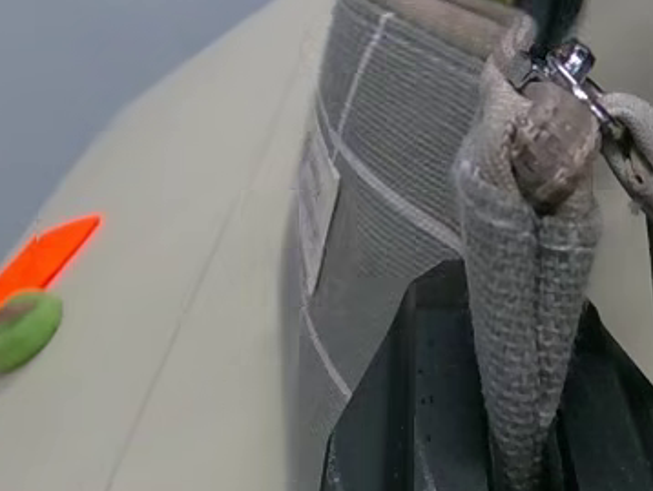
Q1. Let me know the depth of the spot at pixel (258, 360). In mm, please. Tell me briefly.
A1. Somewhere near 286 millimetres.

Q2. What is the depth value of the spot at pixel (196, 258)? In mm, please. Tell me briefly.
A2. Somewhere near 404 millimetres.

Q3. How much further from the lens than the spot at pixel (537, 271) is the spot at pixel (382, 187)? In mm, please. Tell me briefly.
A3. 62 millimetres, approximately.

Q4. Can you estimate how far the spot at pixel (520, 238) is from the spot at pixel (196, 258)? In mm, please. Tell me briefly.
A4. Around 355 millimetres, point to point.

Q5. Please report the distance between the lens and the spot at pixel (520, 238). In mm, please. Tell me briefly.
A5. Somewhere near 60 millimetres.

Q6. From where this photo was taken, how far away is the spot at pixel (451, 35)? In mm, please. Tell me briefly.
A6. About 101 millimetres from the camera.

